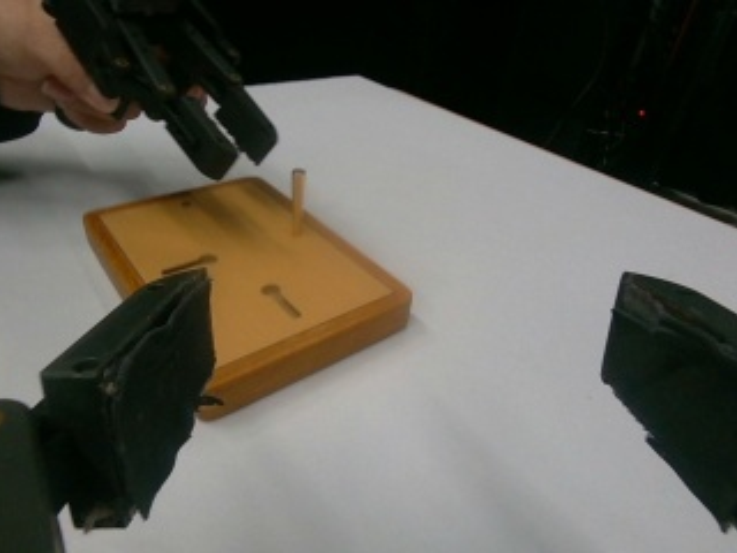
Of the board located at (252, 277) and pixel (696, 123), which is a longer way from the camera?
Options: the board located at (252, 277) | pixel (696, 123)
pixel (696, 123)
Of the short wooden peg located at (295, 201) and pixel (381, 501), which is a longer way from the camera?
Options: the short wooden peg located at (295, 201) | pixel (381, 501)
the short wooden peg located at (295, 201)
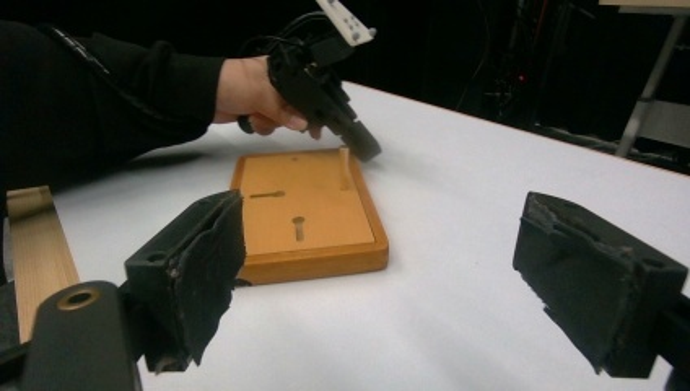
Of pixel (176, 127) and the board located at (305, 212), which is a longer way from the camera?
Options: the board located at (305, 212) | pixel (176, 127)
pixel (176, 127)
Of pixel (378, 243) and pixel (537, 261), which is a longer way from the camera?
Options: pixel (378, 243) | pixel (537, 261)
pixel (378, 243)
